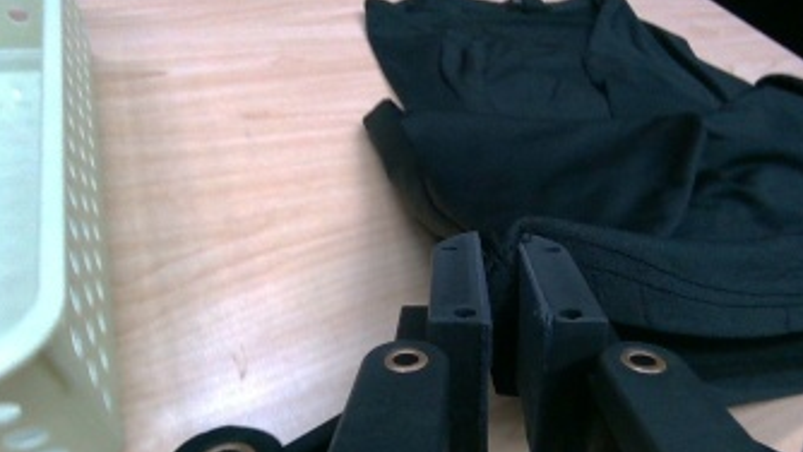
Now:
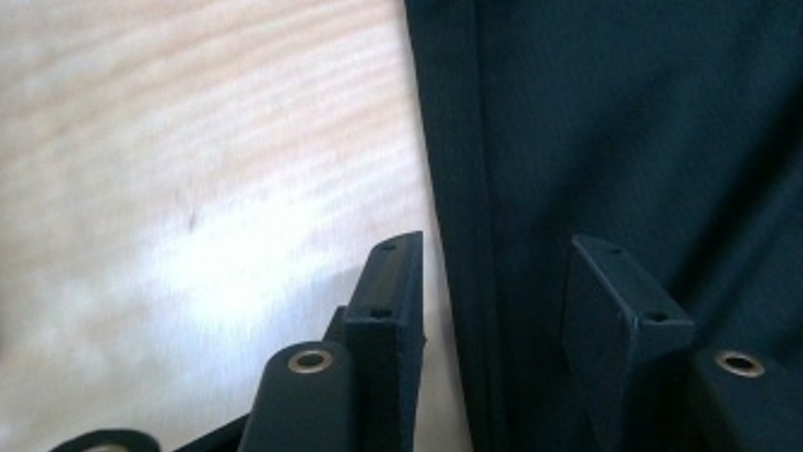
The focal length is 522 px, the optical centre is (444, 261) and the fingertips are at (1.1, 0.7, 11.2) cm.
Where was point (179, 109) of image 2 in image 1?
[238, 300]
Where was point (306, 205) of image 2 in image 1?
[314, 366]
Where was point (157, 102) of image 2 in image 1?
[224, 295]
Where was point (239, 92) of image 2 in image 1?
[275, 291]
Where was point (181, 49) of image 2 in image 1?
[240, 261]
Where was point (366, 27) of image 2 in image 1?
[356, 252]
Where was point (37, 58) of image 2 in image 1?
[150, 264]
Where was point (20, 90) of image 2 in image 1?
[140, 285]
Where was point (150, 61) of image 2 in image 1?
[220, 269]
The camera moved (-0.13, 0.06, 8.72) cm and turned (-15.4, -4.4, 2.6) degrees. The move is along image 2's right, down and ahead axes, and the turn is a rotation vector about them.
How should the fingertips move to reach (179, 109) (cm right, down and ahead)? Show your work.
Same point in image 1: (238, 300)
Lens distortion: small
Without the rotation = (238, 300) rotated by (15.4, 4.4, -2.6) degrees = (280, 168)
Parallax in x = 280 - 179 = 101 px
Pixels from centre = 280 - 444 = -164 px
Depth = (focal length * move right - pixels from centre * move ahead) / parallax = (522 * (-0.13) - (-164) * 8.72) / 101 = (-67.86 - (-1430.08)) / 101 = 1362.22 / 101 = 13.5 cm
Right of the camera = (x - centre x) * depth / focal length = (179 - 444) * 13.5 / 522 = -6.9 cm
Down from the camera = (y - centre y) * depth / focal length = (109 - 261) * 13.5 / 522 = -3.9 cm
Offset = (right, down, depth) - fingertips = (-6.9, -3.9, 13.5) - (1.1, 0.7, 11.2) = (-8.0, -4.6, 2.3) cm
Between the fingers? no
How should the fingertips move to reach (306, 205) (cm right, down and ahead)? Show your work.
Same point in image 1: (314, 366)
Lens distortion: small
Without the rotation = (314, 366) rotated by (15.4, 4.4, -2.6) degrees = (360, 228)
Parallax in x = 360 - 306 = 54 px
Pixels from centre = 360 - 444 = -84 px
Depth = (focal length * move right - pixels from centre * move ahead) / parallax = (522 * (-0.13) - (-84) * 8.72) / 54 = (-67.86 - (-732.48)) / 54 = 664.62 / 54 = 12.3 cm
Right of the camera = (x - centre x) * depth / focal length = (306 - 444) * 12.3 / 522 = -3.3 cm
Down from the camera = (y - centre y) * depth / focal length = (205 - 261) * 12.3 / 522 = -1.3 cm
Offset = (right, down, depth) - fingertips = (-3.3, -1.3, 12.3) - (1.1, 0.7, 11.2) = (-4.4, -2.0, 1.1) cm
Between the fingers? no
